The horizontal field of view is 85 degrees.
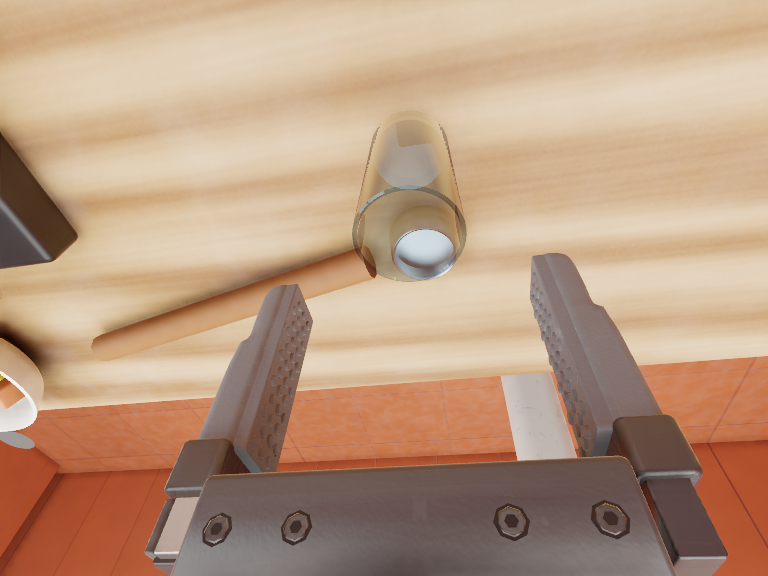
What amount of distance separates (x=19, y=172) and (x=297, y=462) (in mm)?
2046

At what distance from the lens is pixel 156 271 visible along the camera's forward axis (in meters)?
0.24

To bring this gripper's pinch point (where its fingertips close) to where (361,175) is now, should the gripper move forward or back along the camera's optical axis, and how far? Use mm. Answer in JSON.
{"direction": "forward", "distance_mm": 68}

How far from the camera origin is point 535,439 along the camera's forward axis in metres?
0.70

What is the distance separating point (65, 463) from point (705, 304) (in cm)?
277.2

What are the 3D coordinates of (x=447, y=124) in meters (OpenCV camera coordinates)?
(0.027, -0.070, 0.181)

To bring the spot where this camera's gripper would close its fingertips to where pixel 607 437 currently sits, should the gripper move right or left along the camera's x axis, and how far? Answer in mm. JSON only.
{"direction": "right", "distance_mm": 33}

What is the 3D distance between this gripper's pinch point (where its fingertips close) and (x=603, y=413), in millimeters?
64

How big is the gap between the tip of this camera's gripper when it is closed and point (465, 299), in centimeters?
12.1

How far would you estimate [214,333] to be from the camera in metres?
0.27

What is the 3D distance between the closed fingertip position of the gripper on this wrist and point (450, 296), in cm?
11.7

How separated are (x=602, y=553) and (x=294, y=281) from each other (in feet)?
0.62

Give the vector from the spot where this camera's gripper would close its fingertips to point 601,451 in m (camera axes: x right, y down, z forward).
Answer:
(0.033, 0.031, -0.048)

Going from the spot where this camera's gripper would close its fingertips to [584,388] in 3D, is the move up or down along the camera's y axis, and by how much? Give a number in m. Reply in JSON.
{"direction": "down", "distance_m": 0.019}

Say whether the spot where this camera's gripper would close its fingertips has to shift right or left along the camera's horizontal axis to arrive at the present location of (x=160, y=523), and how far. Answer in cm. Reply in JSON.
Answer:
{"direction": "left", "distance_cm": 5.0}

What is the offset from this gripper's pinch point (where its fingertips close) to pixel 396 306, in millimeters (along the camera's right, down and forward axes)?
(-2, 10, 120)

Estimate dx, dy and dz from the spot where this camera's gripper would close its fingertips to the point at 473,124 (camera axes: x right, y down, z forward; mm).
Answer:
(29, -71, 50)

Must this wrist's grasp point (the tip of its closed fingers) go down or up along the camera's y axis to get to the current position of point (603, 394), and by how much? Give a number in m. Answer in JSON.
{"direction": "down", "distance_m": 0.020}

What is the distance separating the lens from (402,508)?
0.206 feet

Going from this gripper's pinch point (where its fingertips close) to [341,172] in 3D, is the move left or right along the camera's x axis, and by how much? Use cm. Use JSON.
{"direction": "left", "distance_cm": 2.9}
